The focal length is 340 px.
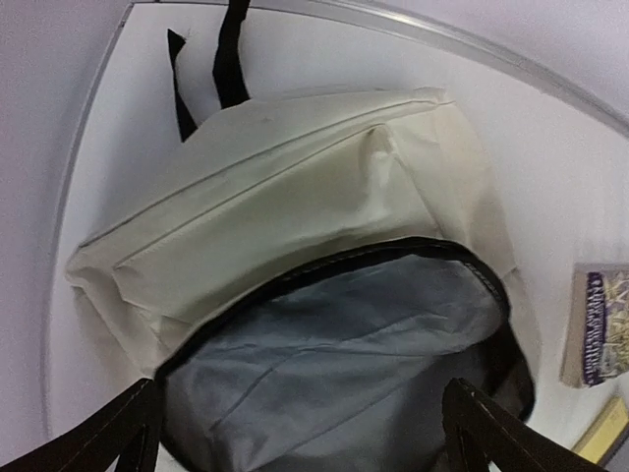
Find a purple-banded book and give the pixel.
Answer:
(596, 324)

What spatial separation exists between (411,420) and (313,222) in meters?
0.198

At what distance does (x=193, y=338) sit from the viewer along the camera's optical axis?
0.193 metres

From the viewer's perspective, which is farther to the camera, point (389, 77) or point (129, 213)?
point (389, 77)

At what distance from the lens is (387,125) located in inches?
8.48

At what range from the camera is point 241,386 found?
0.220m

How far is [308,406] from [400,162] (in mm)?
193

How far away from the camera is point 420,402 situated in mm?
254

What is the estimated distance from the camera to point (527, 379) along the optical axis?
23.6 cm

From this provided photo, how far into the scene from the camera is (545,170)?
0.293 m

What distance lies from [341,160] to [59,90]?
270 mm

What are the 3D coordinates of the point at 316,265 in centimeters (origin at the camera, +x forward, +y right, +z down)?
(20.1, 0.7, 2.1)

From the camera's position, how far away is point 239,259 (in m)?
0.218

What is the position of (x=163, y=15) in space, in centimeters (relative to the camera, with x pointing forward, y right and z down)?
(28.2, -15.1, -22.7)

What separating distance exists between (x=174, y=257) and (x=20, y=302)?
0.179 metres

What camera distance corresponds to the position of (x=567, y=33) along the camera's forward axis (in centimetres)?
24.7

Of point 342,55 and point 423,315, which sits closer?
point 423,315

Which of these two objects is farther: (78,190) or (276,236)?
(78,190)
